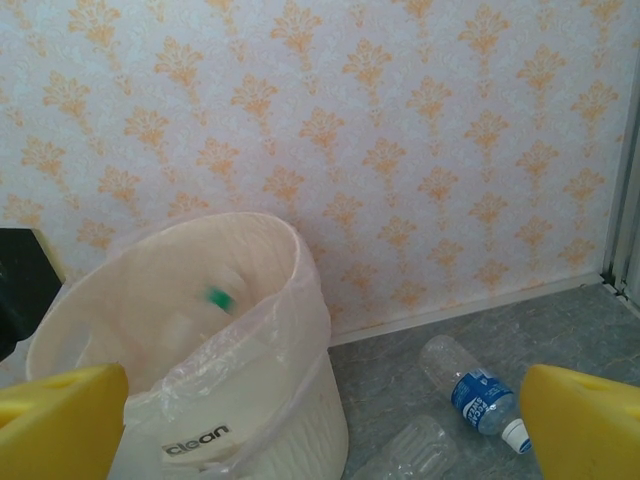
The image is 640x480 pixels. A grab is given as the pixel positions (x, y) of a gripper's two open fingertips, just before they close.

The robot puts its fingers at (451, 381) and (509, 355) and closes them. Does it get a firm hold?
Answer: No

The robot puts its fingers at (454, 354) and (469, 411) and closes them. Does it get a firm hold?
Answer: No

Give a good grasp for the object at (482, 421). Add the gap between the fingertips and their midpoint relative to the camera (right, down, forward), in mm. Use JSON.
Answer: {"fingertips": [[440, 406], [494, 372]], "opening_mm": 87, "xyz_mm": [183, 193, 494]}

